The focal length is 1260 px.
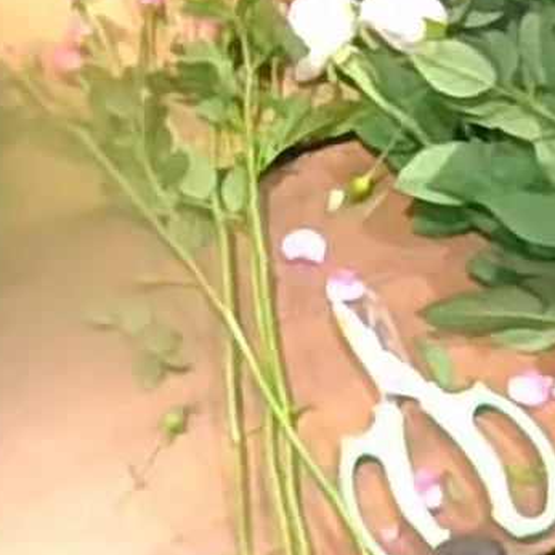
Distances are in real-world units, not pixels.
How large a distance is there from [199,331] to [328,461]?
0.098m

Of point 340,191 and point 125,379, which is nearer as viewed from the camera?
point 125,379

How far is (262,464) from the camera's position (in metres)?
0.684

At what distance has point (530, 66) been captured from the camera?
2.352 ft

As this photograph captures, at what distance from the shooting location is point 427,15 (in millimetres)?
735

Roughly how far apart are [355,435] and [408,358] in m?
0.053

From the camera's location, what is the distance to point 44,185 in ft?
2.347

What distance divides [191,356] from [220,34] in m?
0.203

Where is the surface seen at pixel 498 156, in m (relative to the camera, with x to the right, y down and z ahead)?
(0.123, -0.068, 0.716)

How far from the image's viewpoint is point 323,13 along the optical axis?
794 millimetres

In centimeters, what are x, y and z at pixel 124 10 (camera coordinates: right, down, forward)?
(-10.0, -17.4, 80.8)

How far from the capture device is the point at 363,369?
0.703m

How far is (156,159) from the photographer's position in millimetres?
727

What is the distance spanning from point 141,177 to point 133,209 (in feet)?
0.066

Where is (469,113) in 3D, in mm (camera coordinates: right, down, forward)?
(109, -94, 723)

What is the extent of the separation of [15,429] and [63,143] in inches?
6.59

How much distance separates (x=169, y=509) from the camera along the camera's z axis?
0.673 m

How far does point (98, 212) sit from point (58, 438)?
0.420ft

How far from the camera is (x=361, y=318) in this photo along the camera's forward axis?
2.356ft
